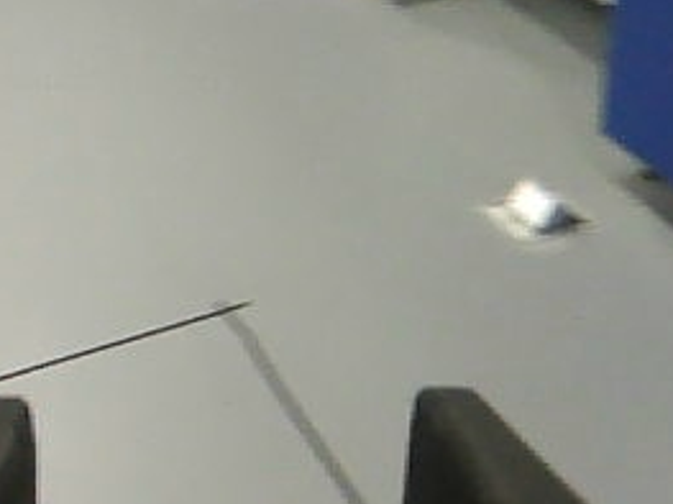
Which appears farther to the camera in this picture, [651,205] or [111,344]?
[651,205]

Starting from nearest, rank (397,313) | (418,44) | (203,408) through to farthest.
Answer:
(203,408) → (397,313) → (418,44)

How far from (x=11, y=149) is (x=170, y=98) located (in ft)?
0.99

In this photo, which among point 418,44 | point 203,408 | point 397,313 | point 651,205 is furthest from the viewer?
point 418,44

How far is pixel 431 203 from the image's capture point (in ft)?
6.42

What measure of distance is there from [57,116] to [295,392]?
2.723 feet

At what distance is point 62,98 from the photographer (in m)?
2.24

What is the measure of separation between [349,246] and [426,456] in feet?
5.75

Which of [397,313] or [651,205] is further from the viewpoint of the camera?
[651,205]

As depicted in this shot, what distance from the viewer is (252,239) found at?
1.89 meters

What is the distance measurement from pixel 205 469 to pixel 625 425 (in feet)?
1.66

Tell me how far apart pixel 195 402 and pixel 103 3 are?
122.7 centimetres

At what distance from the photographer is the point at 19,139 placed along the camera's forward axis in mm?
2133

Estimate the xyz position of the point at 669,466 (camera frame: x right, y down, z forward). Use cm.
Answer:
(38.0, 24.5, 152.6)

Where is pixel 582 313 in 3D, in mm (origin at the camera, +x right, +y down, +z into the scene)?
(327, 81, 1747)

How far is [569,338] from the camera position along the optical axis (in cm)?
170.3

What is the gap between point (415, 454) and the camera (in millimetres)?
125

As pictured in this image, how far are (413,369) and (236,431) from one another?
0.25m

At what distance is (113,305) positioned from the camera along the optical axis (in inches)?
69.32

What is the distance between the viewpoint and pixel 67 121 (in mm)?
2180

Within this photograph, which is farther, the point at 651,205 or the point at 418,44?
the point at 418,44

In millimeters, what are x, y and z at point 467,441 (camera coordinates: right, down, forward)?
(11, 16, 111)

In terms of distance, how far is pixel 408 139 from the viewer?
2.11 meters
